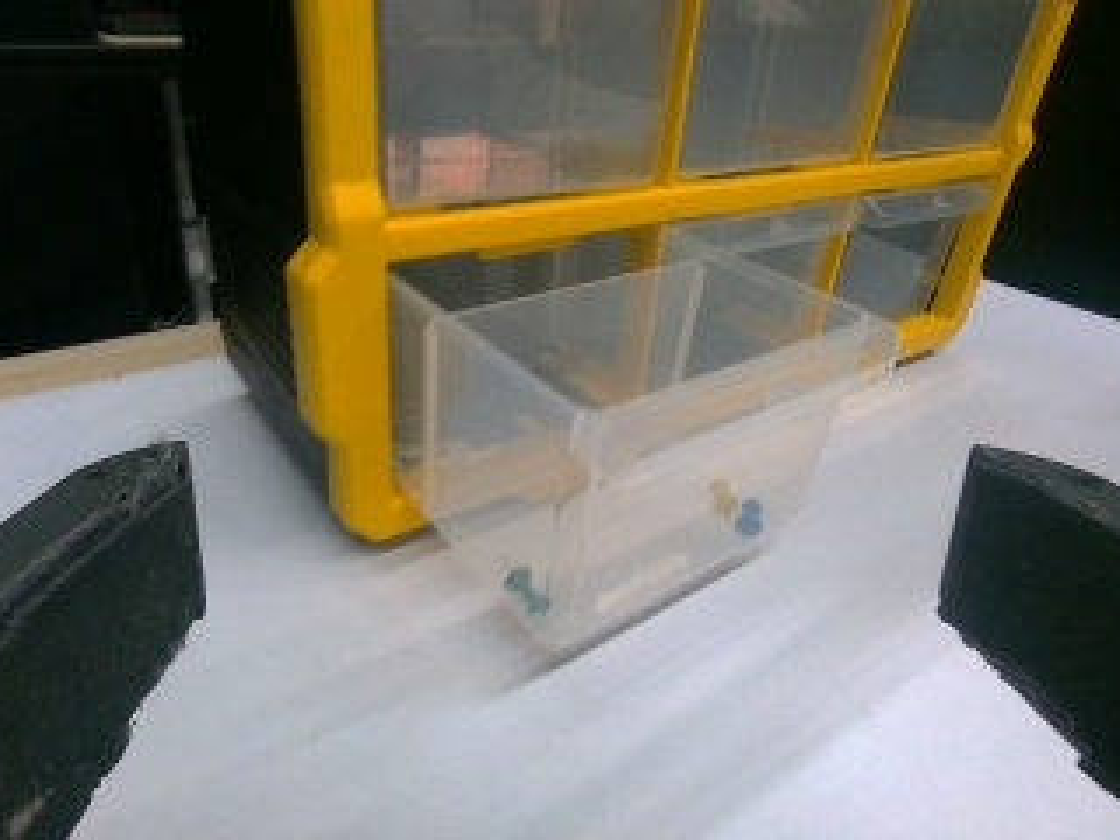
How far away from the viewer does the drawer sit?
17.5 centimetres

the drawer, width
13.7 centimetres

